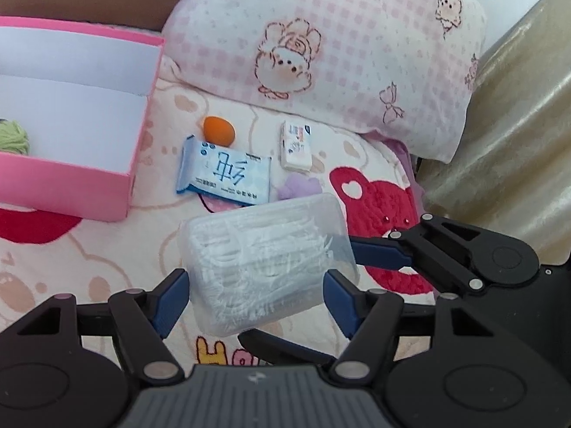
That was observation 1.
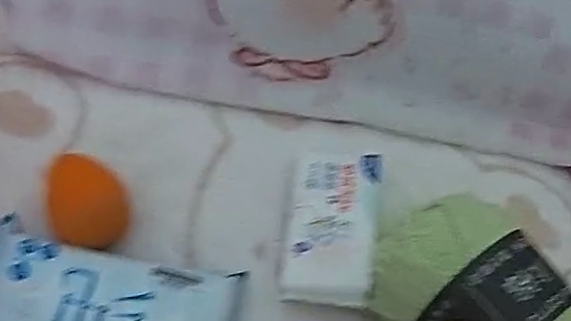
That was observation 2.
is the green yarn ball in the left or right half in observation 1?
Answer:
left
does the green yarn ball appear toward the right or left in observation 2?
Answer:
right
